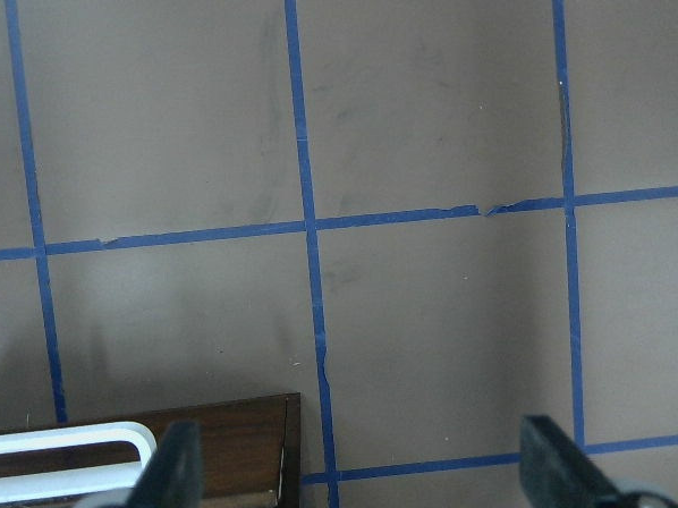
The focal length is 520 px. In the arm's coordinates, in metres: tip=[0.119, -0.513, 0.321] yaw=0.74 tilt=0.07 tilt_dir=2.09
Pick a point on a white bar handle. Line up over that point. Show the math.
White bar handle: at (112, 476)
Spot straight below the gripper: (326, 289)
Error right in the picture ≈ -0.138 m
Error up in the picture ≈ -0.093 m
Picture right, in the arm's axes = (cos(yaw), sin(yaw)) = (cos(0.74), sin(0.74)) = (0.738, 0.674)
Picture up, in the arm's axes = (-sin(yaw), cos(yaw)) = (-0.674, 0.738)
Move = error right × picture right + error up × picture up = -0.138 × (0.738, 0.674) + (-0.093) × (-0.674, 0.738) = (-0.039, -0.162) m
New position = tip + move = (0.119, -0.513) + (-0.039, -0.162) = (0.080, -0.675) m
Distance to move = √((-0.039)² + (-0.162)²) = 0.167 m
Lined up to begin with (within 0.02 m)? 0.167 ≥ 0.02, so no
